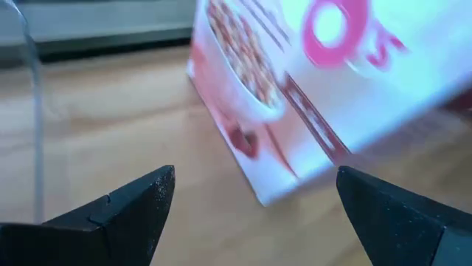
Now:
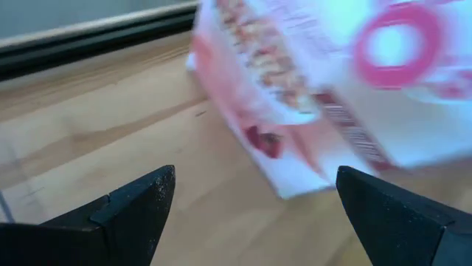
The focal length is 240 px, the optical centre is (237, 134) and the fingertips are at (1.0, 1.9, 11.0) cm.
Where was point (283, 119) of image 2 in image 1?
[259, 117]
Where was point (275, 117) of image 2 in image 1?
[252, 115]
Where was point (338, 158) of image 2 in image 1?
[303, 150]
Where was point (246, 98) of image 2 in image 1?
[230, 99]
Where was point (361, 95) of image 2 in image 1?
[316, 82]
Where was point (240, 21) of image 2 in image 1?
[225, 24]
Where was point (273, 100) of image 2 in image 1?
[250, 98]
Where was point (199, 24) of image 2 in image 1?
[196, 32]
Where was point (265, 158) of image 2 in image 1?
[245, 158]
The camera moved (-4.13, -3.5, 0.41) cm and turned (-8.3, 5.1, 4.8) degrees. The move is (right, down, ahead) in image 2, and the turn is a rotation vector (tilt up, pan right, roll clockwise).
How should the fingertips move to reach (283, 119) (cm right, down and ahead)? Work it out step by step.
Same point in image 1: (259, 117)
Lens distortion: small
Without the rotation = (259, 117) rotated by (8.3, -5.1, -4.8) degrees = (235, 81)
Shift in x = 235 - 283 = -48 px
Pixels from centre = 235 - 237 = -2 px
Depth = (focal length · move right - pixels from centre · move ahead) / shift = (240 · (-4.13) - (-2) · 0.41) / (-48) = (-991.2 - (-0.82)) / (-48) = -990.38 / (-48) = 20.6 cm
Right of the camera = (x - centre x) · depth / focal length = (283 - 237) · 20.6 / 240 = 3.9 cm
Down from the camera = (y - centre y) · depth / focal length = (119 - 134) · 20.6 / 240 = -1.3 cm
From the fingertips = (right, down, depth) - fingertips = (3.9, -1.3, 20.6) - (1.0, 1.9, 11.0) = (2.9, -3.2, 9.6) cm
Is that point where the fingertips would close? no
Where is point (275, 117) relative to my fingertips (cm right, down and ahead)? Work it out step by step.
Same point in image 1: (252, 115)
Lens distortion: small
Without the rotation = (252, 115) rotated by (8.3, -5.1, -4.8) degrees = (228, 79)
Shift in x = 228 - 275 = -47 px
Pixels from centre = 228 - 237 = -9 px
Depth = (focal length · move right - pixels from centre · move ahead) / shift = (240 · (-4.13) - (-9) · 0.41) / (-47) = (-991.2 - (-3.69)) / (-47) = -987.51 / (-47) = 21.0 cm
Right of the camera = (x - centre x) · depth / focal length = (275 - 237) · 21.0 / 240 = 3.3 cm
Down from the camera = (y - centre y) · depth / focal length = (117 - 134) · 21.0 / 240 = -1.5 cm
From the fingertips = (right, down, depth) - fingertips = (3.3, -1.5, 21.0) - (1.0, 1.9, 11.0) = (2.3, -3.4, 10.0) cm
Is that point where the fingertips would close? no
